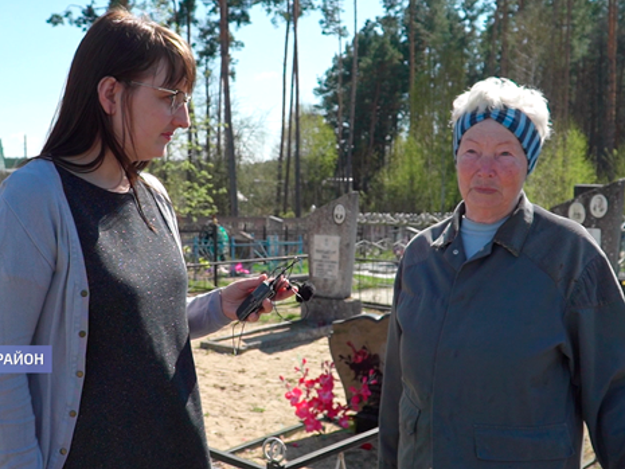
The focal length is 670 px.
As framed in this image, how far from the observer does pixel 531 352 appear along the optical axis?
5.34ft

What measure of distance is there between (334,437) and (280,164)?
34777mm

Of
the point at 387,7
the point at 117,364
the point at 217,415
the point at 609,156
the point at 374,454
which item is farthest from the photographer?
the point at 387,7

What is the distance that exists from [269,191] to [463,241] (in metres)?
37.7

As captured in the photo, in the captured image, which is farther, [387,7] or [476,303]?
[387,7]

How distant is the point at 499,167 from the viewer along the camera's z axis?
1.81 metres

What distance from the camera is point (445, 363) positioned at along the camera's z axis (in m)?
1.71

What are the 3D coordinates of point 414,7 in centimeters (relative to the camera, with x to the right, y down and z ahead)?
(532, -1186, 3503)

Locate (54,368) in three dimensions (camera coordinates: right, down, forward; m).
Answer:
(-0.54, 0.28, 1.38)

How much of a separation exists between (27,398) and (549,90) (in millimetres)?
32352

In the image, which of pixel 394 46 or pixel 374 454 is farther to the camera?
pixel 394 46

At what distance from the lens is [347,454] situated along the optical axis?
16.0 ft

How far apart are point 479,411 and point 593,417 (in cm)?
27

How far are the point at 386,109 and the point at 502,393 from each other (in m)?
41.0

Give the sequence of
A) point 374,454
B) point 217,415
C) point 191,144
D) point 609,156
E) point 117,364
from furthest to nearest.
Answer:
point 609,156
point 191,144
point 217,415
point 374,454
point 117,364

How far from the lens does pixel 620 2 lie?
121 ft

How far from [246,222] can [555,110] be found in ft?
56.6

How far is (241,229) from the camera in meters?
21.3

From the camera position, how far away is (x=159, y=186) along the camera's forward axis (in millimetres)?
1841

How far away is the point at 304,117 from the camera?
4471cm

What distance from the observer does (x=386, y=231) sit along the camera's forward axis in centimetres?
2329

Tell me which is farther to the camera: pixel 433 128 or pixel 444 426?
pixel 433 128

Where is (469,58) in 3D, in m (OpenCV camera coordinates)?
(8.33, -9.34, 35.69)
